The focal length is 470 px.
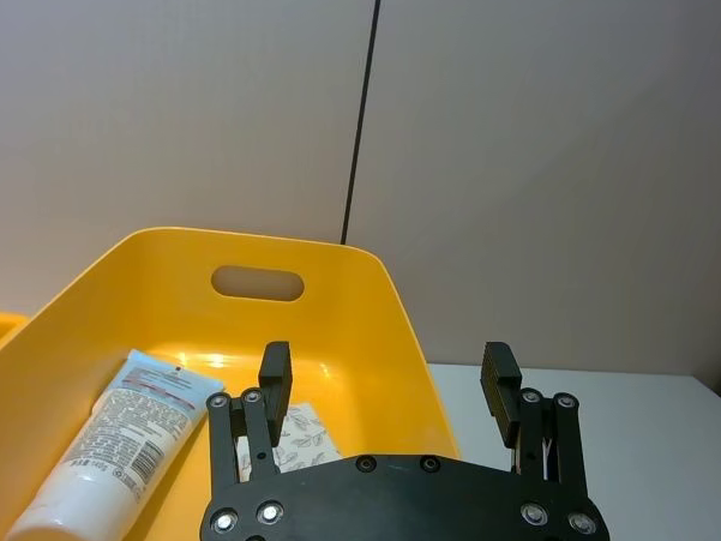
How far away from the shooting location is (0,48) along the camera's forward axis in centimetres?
32.6

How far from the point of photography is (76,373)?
284 mm

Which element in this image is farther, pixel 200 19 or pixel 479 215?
pixel 479 215

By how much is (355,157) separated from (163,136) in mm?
152

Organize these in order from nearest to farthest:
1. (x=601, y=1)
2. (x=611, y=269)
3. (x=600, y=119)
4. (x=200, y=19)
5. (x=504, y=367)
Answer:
(x=504, y=367)
(x=200, y=19)
(x=601, y=1)
(x=600, y=119)
(x=611, y=269)

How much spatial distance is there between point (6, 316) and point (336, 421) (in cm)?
24.5

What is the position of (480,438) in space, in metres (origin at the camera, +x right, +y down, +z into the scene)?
(0.101, 0.142, 0.400)

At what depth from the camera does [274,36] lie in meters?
0.345

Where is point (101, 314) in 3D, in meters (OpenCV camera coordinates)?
(-0.172, 0.029, 0.311)

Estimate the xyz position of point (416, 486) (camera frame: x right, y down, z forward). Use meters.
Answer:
(0.013, 0.051, 0.113)

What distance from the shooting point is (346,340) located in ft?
1.379

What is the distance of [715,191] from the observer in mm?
442

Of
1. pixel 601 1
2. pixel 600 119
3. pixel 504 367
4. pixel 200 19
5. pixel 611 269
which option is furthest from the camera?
pixel 611 269

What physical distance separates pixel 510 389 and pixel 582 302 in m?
0.366

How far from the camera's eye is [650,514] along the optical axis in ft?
1.146

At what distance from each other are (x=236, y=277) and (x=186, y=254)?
2.10 inches

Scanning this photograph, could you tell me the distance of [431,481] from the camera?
0.372 feet

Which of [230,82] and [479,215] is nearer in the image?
[230,82]

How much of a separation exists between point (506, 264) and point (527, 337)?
0.091 metres

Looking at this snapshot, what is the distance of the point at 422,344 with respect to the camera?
0.478 m

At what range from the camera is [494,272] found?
451mm

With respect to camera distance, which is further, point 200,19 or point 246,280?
point 246,280

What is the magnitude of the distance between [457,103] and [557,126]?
0.091 metres
